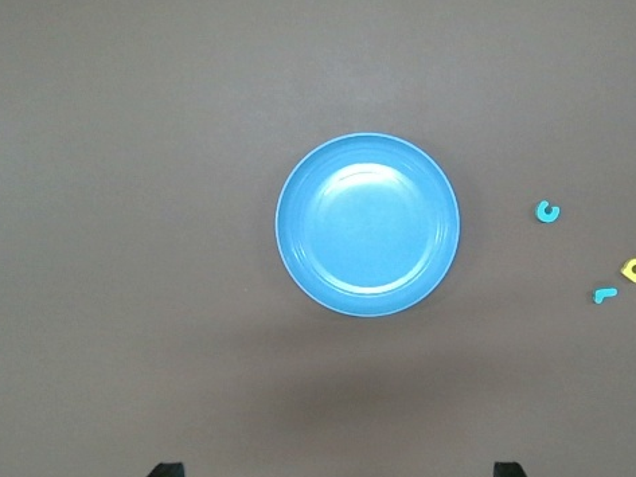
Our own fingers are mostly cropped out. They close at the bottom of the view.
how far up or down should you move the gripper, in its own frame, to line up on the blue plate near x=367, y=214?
3.8 in up

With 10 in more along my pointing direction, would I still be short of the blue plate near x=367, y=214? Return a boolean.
true

